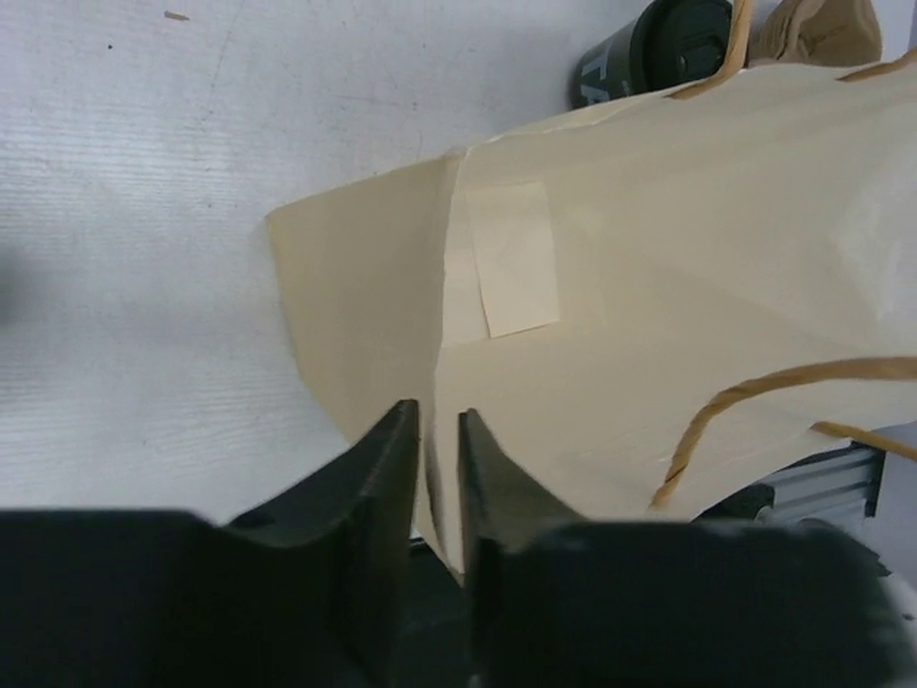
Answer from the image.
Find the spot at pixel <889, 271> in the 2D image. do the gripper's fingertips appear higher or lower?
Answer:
lower
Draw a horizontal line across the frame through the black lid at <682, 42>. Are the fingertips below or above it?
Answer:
below
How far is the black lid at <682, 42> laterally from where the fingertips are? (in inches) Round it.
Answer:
right by 5 inches
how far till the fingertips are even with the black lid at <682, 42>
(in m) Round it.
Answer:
0.28 metres
